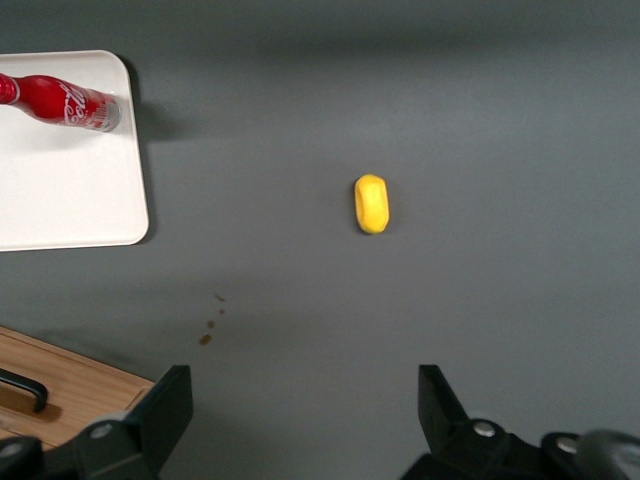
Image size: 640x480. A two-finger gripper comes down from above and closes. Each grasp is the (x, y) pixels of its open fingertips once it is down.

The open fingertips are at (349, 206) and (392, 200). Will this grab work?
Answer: Yes

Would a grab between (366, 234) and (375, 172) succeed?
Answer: Yes

